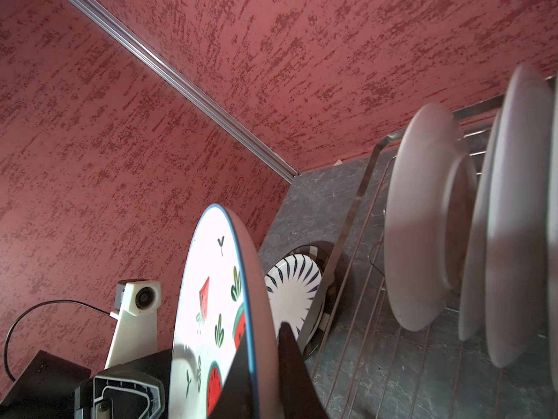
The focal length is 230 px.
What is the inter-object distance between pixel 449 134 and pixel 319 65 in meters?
0.320

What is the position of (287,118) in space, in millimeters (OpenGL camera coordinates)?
(22, 228, -626)

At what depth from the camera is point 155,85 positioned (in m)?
0.660

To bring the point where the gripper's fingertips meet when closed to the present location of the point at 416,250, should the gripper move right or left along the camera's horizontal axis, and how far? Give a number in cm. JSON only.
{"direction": "right", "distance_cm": 10.6}

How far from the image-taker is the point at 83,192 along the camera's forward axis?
0.569 m

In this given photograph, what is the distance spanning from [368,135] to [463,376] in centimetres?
43.7

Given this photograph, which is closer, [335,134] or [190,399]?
[190,399]

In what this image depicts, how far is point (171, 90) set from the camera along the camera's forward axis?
2.242 ft

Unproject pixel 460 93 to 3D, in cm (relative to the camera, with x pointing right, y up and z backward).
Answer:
(28.3, 17.0, -38.3)

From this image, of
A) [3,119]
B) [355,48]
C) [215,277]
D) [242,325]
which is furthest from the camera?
[3,119]

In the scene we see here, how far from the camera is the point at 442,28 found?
31.8 centimetres

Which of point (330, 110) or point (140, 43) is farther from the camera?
point (140, 43)

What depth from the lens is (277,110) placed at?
0.619 metres

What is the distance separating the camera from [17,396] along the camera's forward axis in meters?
0.208

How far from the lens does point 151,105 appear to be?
0.655 meters

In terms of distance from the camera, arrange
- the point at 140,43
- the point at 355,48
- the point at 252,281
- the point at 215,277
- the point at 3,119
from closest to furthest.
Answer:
the point at 252,281, the point at 215,277, the point at 355,48, the point at 3,119, the point at 140,43

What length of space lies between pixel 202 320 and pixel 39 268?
614 mm

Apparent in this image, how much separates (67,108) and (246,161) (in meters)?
0.497

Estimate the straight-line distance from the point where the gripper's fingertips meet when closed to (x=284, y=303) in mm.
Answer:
399

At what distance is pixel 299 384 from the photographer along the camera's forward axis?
0.065 meters

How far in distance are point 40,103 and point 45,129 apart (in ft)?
0.192

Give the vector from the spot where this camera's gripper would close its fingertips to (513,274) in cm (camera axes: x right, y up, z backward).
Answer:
(12.2, 1.8, -2.9)

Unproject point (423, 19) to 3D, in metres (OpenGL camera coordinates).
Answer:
(0.190, 0.236, -0.318)

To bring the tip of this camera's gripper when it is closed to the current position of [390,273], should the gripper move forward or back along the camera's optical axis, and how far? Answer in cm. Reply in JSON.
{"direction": "forward", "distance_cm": 8.1}

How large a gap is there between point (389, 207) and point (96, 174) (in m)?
0.699

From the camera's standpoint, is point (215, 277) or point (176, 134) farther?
point (176, 134)

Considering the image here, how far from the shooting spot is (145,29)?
574 millimetres
